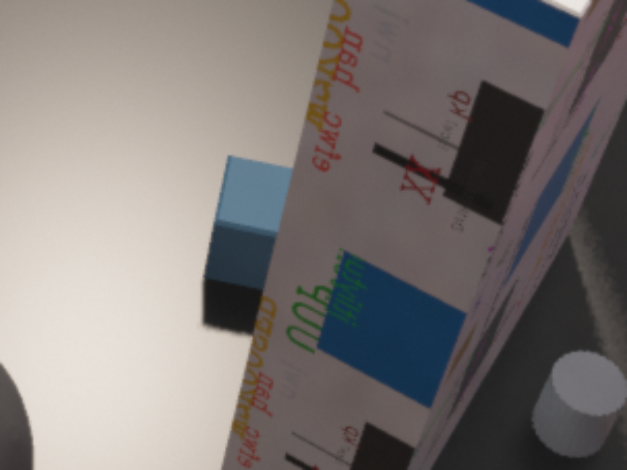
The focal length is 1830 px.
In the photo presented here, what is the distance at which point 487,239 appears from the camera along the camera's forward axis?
0.494m

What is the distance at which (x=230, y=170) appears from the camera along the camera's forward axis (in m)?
0.699

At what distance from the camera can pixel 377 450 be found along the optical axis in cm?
58.2

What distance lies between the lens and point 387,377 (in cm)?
55.5

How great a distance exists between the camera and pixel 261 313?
564mm

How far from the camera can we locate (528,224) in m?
0.563
